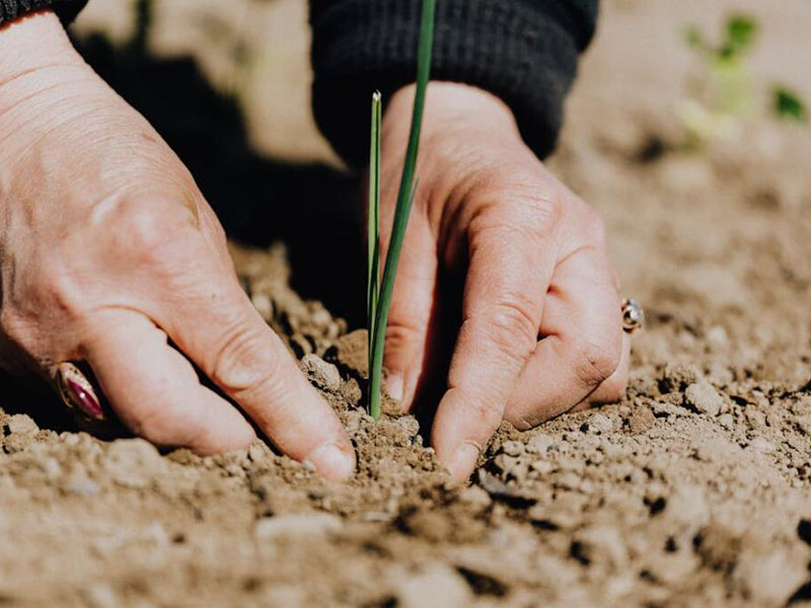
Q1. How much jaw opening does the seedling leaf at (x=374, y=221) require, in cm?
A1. 0.3 cm, roughly.

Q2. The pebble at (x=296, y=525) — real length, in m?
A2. That's around 0.024 m.

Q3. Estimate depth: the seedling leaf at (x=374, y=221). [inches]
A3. About 14.9 in from the camera.

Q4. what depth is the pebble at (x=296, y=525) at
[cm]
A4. The camera is 32.8 cm from the pebble at (x=296, y=525).

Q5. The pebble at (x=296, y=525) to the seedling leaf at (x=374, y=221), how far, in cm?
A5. 10.2 cm or so.

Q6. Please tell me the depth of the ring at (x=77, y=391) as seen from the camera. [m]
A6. I'd say 0.360 m.

